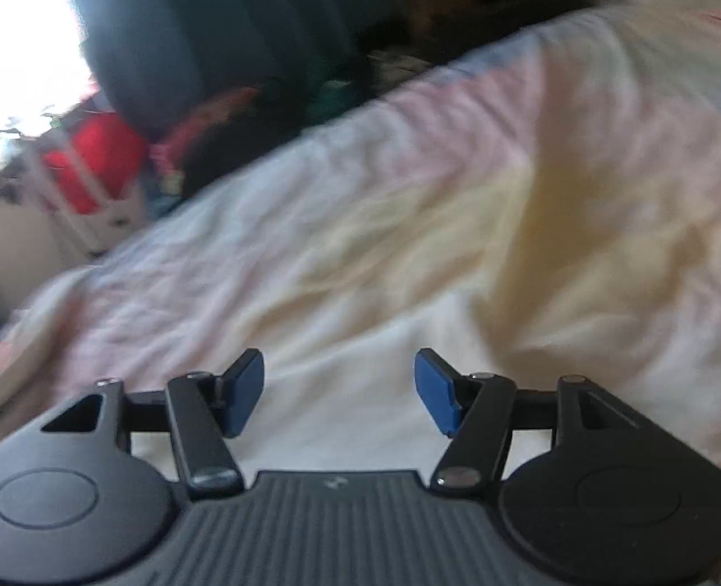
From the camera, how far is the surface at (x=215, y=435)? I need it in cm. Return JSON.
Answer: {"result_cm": 7.1}
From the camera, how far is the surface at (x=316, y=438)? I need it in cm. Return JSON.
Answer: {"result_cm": 24.2}
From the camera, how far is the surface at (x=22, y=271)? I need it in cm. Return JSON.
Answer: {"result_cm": 137.0}
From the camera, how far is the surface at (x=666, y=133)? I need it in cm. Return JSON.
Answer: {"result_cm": 31.7}
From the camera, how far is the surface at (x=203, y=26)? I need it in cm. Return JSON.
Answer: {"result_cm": 118.3}
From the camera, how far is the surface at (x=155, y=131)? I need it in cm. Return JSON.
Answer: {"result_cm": 128.5}
